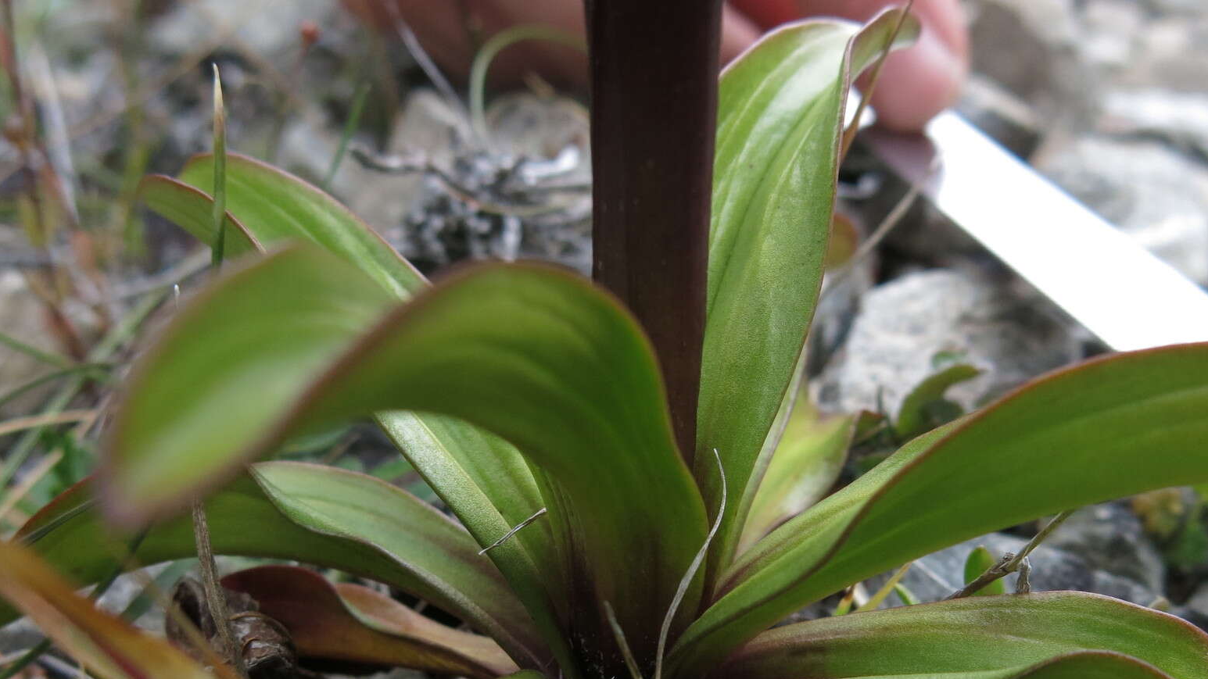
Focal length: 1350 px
[request] Farther one, the pale rock located at (x=944, y=328) or the dark maroon stem?
[reply] The pale rock is further.
